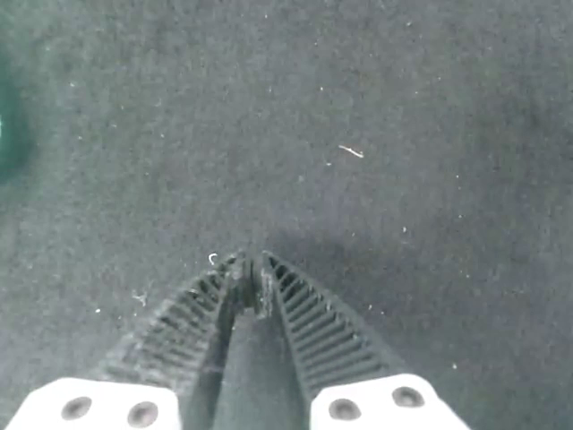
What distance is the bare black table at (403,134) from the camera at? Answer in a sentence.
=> The range from the camera to the bare black table at (403,134) is 15.9 cm.
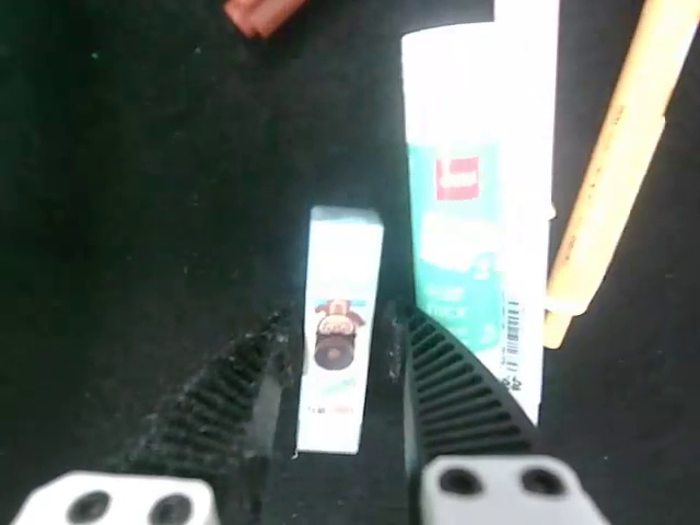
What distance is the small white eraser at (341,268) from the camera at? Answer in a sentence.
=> The range from the camera to the small white eraser at (341,268) is 11.2 cm.
